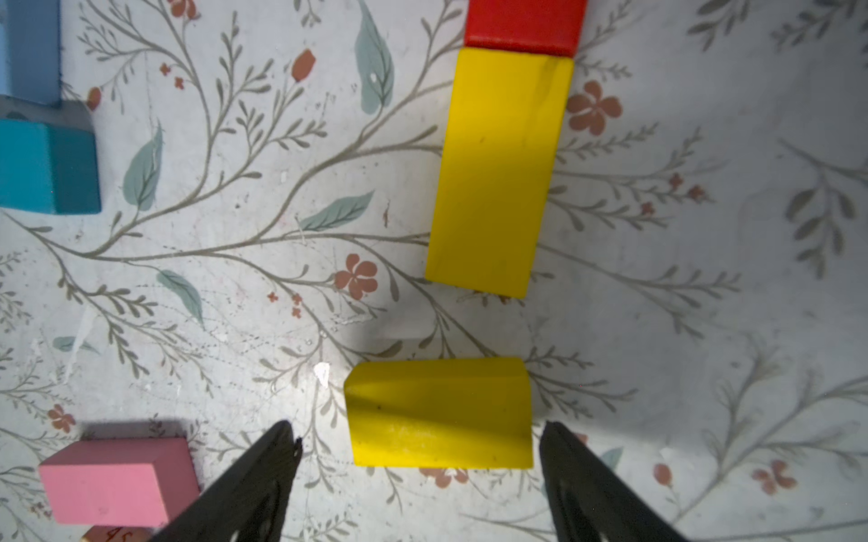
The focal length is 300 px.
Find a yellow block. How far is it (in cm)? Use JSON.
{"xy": [441, 413], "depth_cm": 9.8}
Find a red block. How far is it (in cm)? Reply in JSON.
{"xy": [538, 27], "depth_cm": 7.7}
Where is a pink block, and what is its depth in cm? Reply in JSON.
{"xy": [125, 480], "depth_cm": 12.5}
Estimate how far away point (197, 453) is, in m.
0.136
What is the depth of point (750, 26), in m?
0.083
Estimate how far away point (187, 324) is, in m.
0.126
